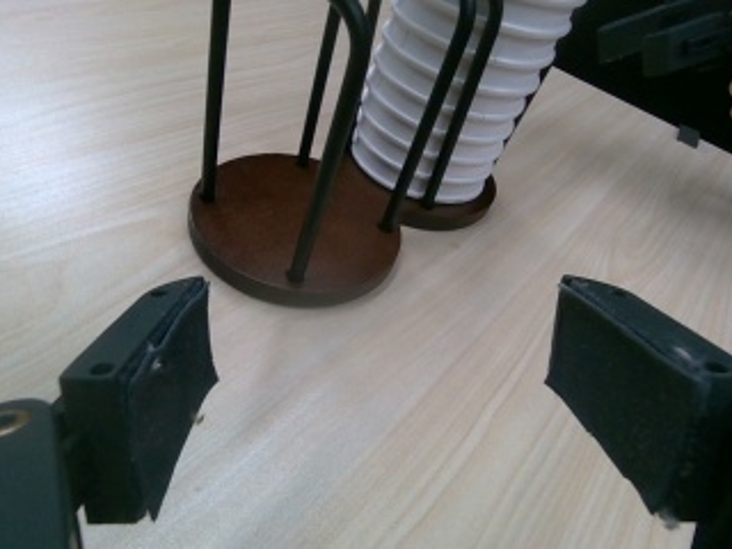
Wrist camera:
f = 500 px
the point at [319, 136] camera distance = 33.0 cm
depth reading for the point at [428, 328] = 23.6 cm
the point at [449, 56] distance from viewpoint = 20.0 cm
